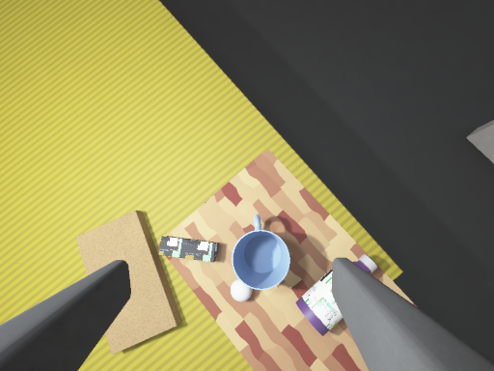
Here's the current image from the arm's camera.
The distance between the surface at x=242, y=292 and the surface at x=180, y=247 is 14 centimetres.
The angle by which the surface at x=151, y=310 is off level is 0°.
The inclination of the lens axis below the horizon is 79°.
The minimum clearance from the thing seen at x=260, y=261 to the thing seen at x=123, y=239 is 15 centimetres.
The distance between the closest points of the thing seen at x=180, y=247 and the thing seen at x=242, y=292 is 5 centimetres.
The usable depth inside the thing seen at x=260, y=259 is 11 centimetres.
